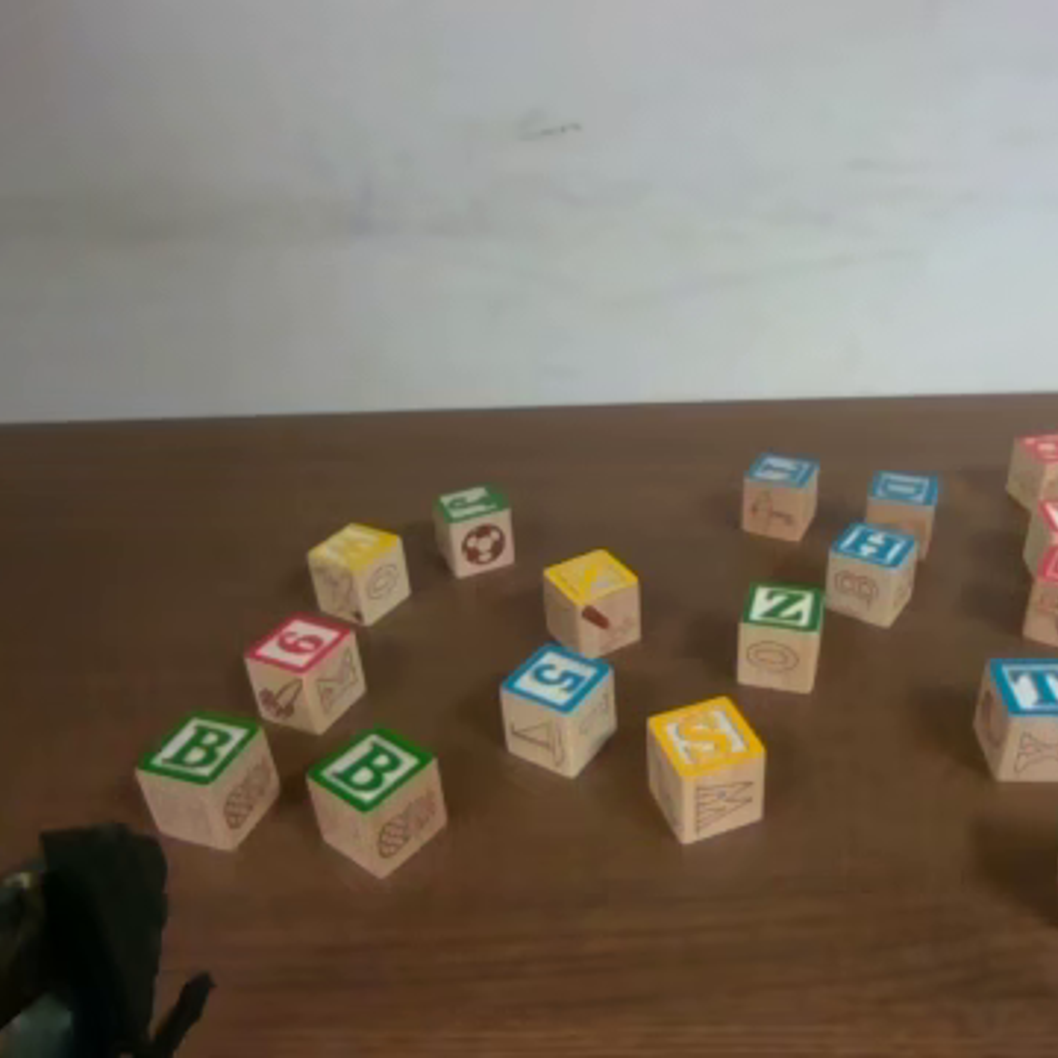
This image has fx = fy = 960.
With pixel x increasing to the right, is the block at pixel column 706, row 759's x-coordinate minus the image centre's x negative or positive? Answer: Positive
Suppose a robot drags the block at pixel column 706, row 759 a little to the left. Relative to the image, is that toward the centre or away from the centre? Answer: Toward the centre
